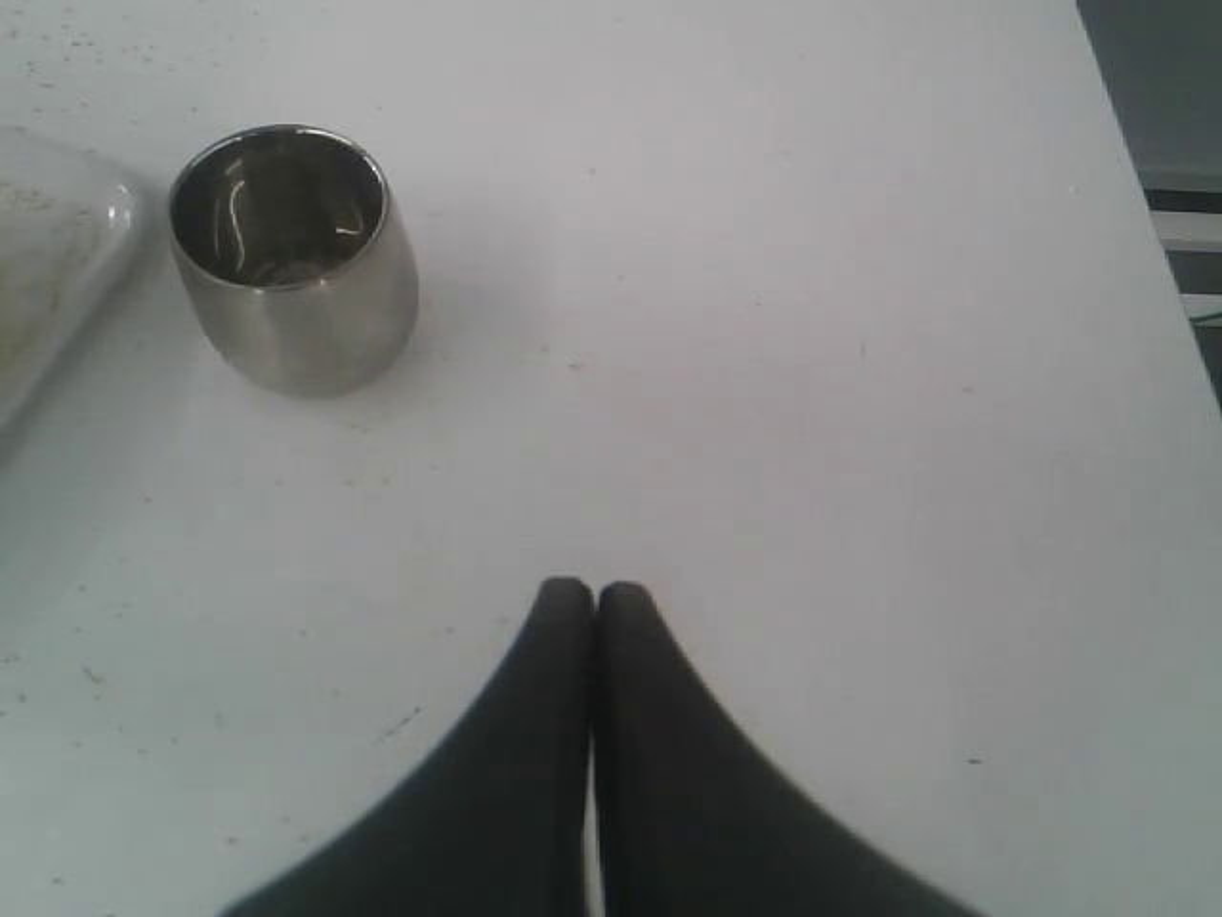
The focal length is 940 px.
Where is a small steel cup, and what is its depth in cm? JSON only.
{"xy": [294, 258], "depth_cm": 39.5}
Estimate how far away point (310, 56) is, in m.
0.494
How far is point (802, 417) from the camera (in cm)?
39.0
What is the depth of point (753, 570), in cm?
35.4
